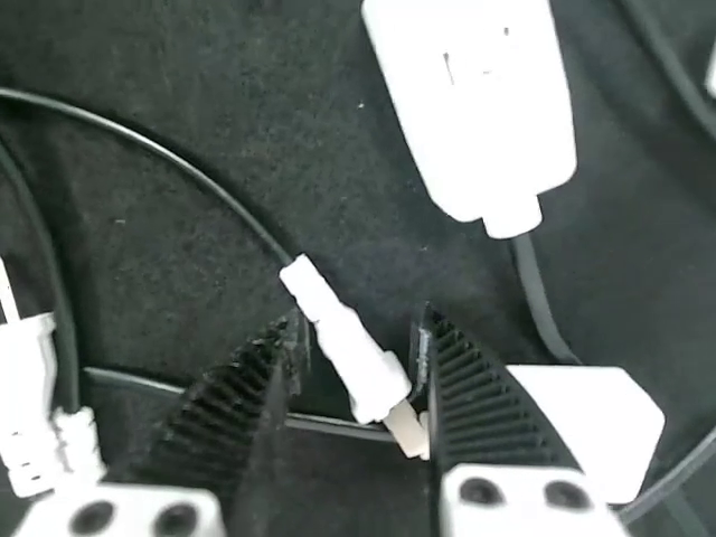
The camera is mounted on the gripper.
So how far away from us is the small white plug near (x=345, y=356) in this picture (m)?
0.125 m
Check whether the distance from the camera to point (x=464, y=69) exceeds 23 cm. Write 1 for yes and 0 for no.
0
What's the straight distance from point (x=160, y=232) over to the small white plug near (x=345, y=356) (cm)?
5.3 cm
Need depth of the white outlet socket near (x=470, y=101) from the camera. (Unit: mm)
99 mm
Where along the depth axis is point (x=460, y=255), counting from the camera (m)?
0.129 m
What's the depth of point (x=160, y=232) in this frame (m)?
0.120 m
